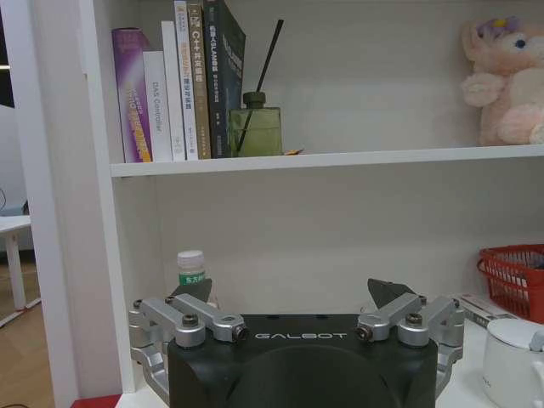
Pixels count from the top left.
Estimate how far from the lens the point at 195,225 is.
Approx. 28.8 in
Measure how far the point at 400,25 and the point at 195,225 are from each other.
Approx. 24.5 in
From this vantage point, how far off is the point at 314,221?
Approx. 29.6 in
